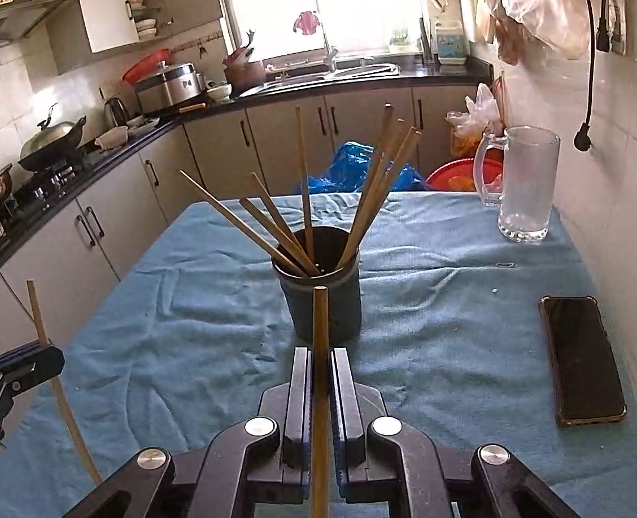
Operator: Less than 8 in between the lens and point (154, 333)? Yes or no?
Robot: no
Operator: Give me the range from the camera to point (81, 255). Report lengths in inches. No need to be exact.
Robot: approx. 39 in
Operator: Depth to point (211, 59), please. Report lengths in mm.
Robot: approx. 1796 mm
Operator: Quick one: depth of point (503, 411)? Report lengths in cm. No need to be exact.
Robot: approx. 26 cm
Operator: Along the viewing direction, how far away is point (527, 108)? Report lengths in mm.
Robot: approx. 810 mm
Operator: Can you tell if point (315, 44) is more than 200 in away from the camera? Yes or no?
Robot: no
